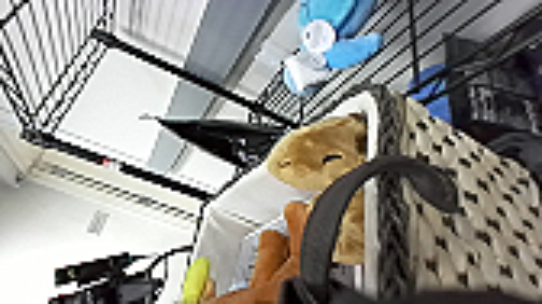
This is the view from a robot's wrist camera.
Question: So how far away from us is the surface at (230, 198) in this picture?
Answer: Around 40.1 centimetres.

Question: Is the surface at (120, 260) further back in the scene than the surface at (85, 231)? True or false?
Answer: False.

Question: How far is the surface at (230, 198) located from the surface at (120, 260)?
Answer: Around 25.6 centimetres.

Question: Depth to the surface at (75, 166), please.
Answer: Around 231.8 centimetres.

